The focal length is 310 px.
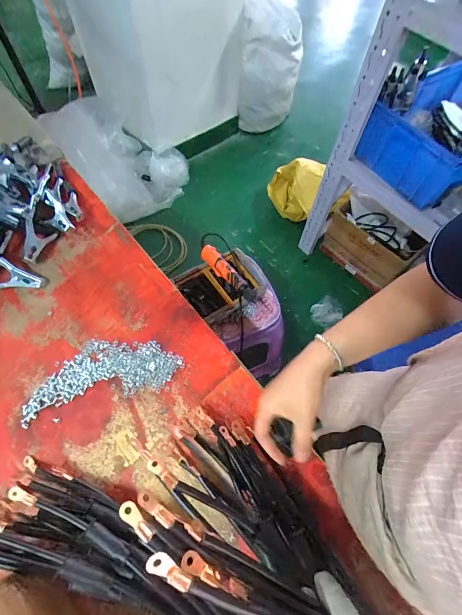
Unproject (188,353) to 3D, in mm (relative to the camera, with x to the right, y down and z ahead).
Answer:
(-77, 84, 578)

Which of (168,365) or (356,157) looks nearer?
(168,365)

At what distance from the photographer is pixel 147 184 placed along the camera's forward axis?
1.80 meters

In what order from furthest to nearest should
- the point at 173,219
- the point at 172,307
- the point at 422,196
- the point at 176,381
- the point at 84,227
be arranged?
the point at 173,219
the point at 422,196
the point at 84,227
the point at 172,307
the point at 176,381

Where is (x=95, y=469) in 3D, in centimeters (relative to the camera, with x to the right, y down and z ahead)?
(-21.0, 25.1, 48.7)

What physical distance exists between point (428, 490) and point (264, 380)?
1.21 m

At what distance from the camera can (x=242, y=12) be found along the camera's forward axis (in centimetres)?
139.3

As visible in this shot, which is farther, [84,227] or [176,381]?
[84,227]

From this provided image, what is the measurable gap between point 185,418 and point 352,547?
30.6 centimetres

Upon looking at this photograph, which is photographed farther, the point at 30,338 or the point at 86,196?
the point at 86,196

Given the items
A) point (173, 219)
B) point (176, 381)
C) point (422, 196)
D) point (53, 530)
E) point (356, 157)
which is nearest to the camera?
point (53, 530)

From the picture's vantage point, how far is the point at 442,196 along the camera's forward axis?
1061 mm

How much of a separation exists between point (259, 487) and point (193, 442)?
0.12m

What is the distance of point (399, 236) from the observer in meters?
1.48

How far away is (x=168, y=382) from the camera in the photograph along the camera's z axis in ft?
1.80

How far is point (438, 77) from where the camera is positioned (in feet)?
3.70

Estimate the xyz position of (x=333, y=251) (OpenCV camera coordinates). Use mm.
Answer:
(553, -301, 1691)

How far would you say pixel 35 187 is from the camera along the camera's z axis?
708 mm

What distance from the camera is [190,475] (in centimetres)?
48.2

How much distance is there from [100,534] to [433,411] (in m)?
0.40

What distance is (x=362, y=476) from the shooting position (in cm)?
37.3

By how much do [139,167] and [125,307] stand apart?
147.2 cm

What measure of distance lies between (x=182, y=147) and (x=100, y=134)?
1.13 metres
